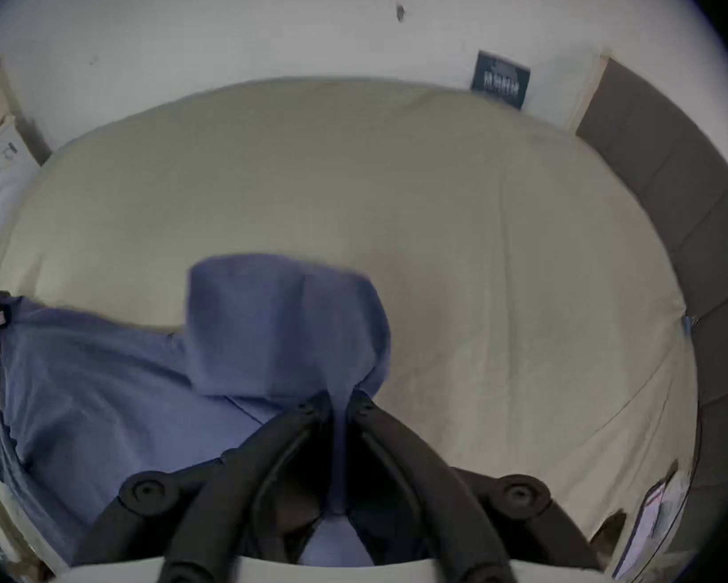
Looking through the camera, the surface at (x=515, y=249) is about 23.2 centimetres away.
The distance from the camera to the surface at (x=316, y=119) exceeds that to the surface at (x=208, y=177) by 7.6 centimetres.
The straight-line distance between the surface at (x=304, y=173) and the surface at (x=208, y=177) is 12.8 centimetres.
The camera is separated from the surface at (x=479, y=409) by 16.6 centimetres.
